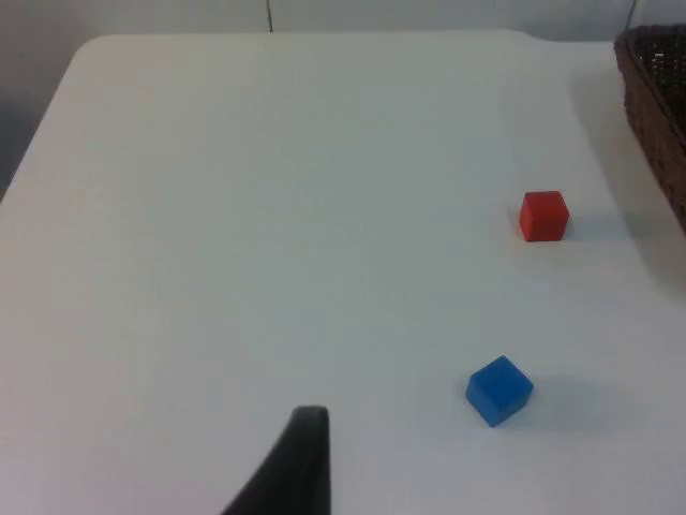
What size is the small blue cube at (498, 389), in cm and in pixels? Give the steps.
Real size ≈ 3.7 cm
Opposite edges: (476, 408), (520, 372)
Size in pixels = √((520 − 476)² + (408 − 372)²) = 57 px
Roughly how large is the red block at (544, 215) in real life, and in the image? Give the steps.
Real size ≈ 3.9 cm
Opposite edges: (544, 191), (544, 240)
Size in pixels = 240 − 191 = 49 px
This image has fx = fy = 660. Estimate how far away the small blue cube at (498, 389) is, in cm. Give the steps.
Distance = focal length × real size / size in pixels = 660 × 3.7 / 57 = 42.8 cm
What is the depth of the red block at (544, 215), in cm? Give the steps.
Distance = focal length × real size / size in pixels = 660 × 3.9 / 49 = 52.5 cm
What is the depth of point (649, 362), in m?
0.458
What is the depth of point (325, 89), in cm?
67.6
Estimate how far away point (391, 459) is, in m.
0.416
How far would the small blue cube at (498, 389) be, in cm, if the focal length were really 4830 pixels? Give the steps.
Distance = focal length × real size / size in pixels = 4830 × 3.7 / 57 = 313.5 cm
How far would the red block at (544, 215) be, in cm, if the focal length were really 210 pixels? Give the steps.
Distance = focal length × real size / size in pixels = 210 × 3.9 / 49 = 16.7 cm
